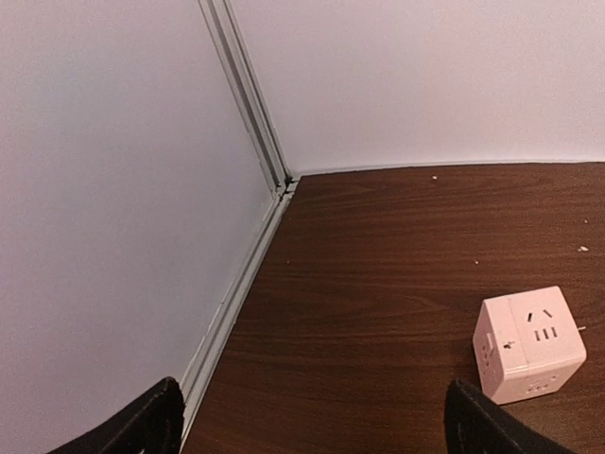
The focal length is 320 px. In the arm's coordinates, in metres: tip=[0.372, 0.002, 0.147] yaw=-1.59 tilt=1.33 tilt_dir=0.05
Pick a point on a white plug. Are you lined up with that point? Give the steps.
White plug: pixel (527, 345)
Spot straight below the gripper: below the picture
Gap right in the picture ≈ 0.112 m
Gap up in the picture ≈ 0.039 m
Picture right, in the arm's axes = (cos(yaw), sin(yaw)) = (cos(-1.59), sin(-1.59)) = (-0.019, -1.000)
Picture up, in the arm's axes = (-sin(yaw), cos(yaw)) = (1.000, -0.019)
Move = gap right × picture right + gap up × picture up = 0.112 × (-0.019, -1.000) + 0.039 × (1.000, -0.019) = (0.037, -0.113) m
Target = tip + move = (0.372, 0.002) + (0.037, -0.113) = (0.409, -0.111) m
Distance to move = √(0.037² + (-0.113)²) = 0.119 m
Lined up (within 0.02 m)? 0.119 ≥ 0.02, so no
